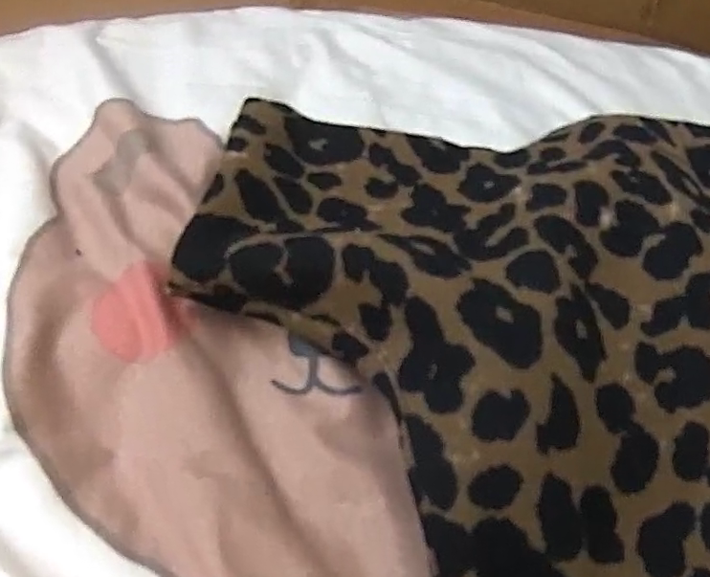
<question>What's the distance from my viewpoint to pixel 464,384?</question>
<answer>168mm from the camera.</answer>
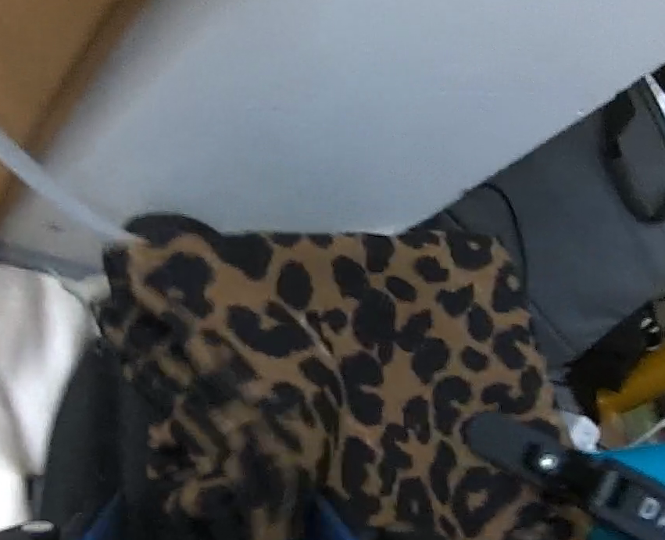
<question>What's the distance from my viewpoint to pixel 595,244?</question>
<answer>580mm from the camera.</answer>
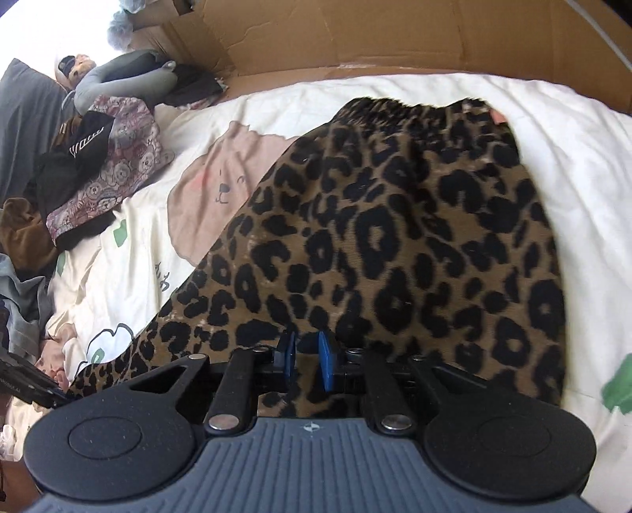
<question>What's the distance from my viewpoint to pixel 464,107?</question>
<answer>160mm from the camera.</answer>
